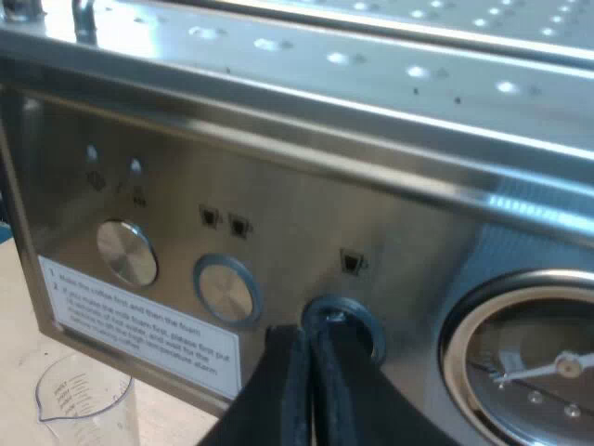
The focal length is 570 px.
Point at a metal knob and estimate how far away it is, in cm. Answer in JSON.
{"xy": [127, 251], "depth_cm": 14.5}
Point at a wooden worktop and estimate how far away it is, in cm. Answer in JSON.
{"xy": [19, 316], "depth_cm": 52.1}
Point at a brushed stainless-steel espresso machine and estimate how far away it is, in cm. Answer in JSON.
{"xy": [371, 214], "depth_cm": 10.8}
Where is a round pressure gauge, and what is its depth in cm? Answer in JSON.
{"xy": [529, 362], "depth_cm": 10.9}
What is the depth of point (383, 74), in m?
0.116
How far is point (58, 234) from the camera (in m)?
0.156
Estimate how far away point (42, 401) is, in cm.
30.8
